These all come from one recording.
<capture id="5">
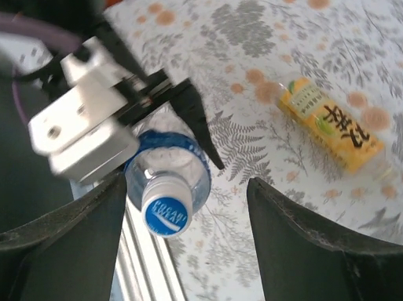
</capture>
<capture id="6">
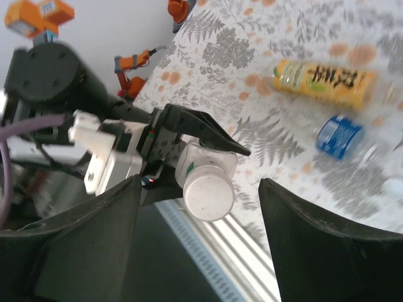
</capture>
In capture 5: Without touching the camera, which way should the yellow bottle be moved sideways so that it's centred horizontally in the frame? left
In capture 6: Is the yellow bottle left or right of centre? right
